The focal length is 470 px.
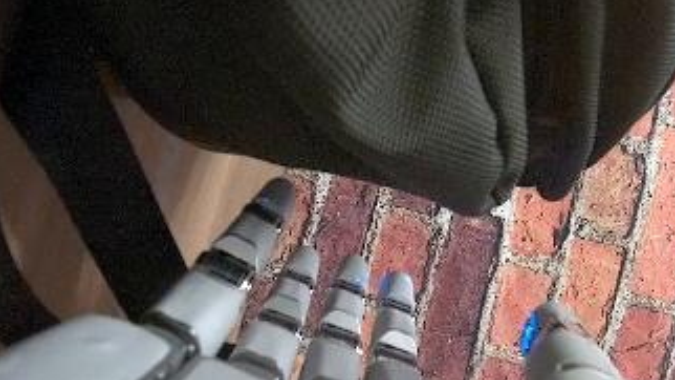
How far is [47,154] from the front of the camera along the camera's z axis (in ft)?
0.42

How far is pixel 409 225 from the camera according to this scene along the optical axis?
0.51m

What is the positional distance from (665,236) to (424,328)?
11.18 inches

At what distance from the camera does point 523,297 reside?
0.49 meters

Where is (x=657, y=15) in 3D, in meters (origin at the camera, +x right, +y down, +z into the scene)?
(0.077, -0.038, 0.115)

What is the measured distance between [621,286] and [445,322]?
19.8 centimetres

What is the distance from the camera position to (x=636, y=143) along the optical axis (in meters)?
0.51

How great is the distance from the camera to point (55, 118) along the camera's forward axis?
0.13m

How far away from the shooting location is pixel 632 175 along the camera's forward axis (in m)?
0.50

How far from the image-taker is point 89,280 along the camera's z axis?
19.0 centimetres

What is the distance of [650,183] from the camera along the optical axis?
0.50 m

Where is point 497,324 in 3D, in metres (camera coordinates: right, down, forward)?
(0.177, 0.135, 0.484)

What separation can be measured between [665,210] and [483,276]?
21.4 cm

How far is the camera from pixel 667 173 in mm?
503

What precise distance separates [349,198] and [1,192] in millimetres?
383

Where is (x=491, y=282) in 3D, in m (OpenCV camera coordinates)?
(0.170, 0.094, 0.493)
